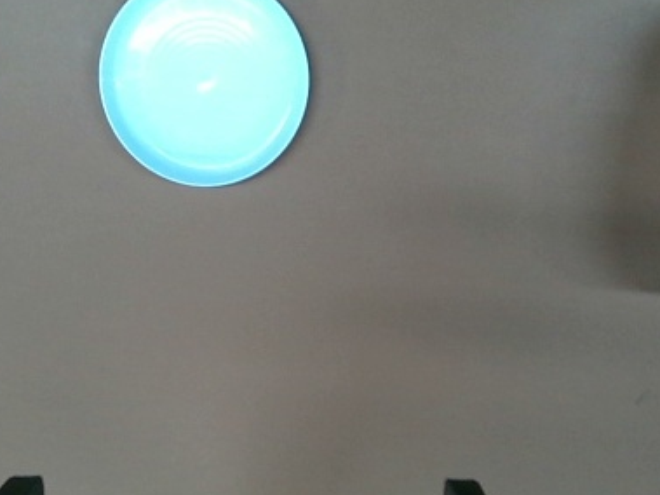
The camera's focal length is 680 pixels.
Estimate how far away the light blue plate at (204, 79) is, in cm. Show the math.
Actual size ≈ 18.5 cm
Edge pixels: (128, 2), (279, 153)
Apparent size = √((279 − 128)² + (153 − 2)²) = 214 px
Distance from the camera = focal length × actual size ÷ apparent size = 680 × 18.5 ÷ 214 = 58.8 cm
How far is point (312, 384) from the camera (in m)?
0.678
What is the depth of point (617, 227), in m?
0.629
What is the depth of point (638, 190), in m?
0.620
